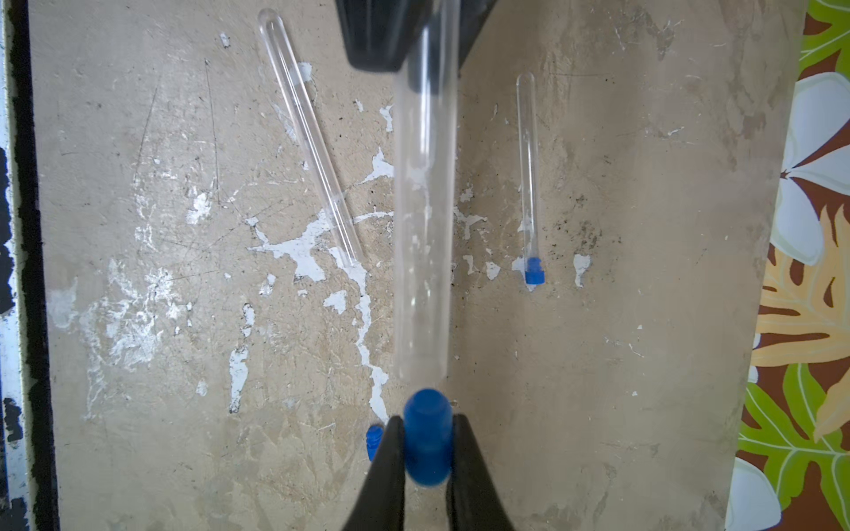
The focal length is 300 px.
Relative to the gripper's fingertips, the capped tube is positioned 88 millimetres to the right, 38 millimetres up and 198 millimetres forward.
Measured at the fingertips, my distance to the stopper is 18 millimetres.
